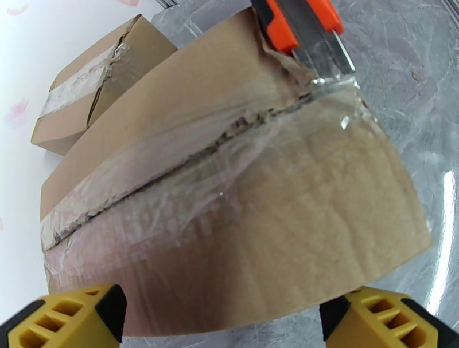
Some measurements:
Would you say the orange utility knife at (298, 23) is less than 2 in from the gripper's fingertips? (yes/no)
No

